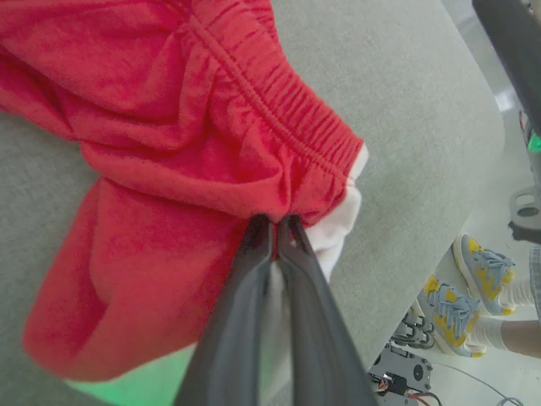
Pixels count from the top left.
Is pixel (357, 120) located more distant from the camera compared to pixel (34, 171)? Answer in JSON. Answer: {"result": true}
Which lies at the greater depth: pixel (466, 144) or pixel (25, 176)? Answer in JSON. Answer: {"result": "pixel (466, 144)"}
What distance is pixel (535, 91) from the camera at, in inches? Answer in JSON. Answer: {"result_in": 4.3}
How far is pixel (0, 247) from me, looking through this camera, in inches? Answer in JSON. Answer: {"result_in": 3.7}
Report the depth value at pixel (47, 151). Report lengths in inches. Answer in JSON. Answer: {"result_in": 4.1}
